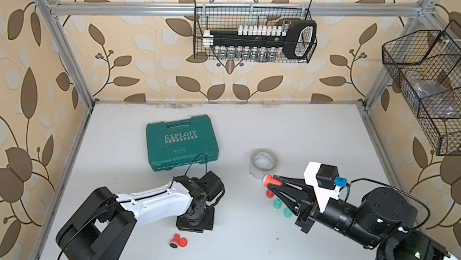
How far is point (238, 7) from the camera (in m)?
0.920
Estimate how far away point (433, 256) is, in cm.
46.8
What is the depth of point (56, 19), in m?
0.971
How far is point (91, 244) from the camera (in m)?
0.464
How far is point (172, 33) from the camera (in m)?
1.012
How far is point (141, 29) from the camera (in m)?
1.003
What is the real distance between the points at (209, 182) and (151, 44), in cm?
57.6
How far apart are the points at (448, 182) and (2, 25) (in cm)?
132.1
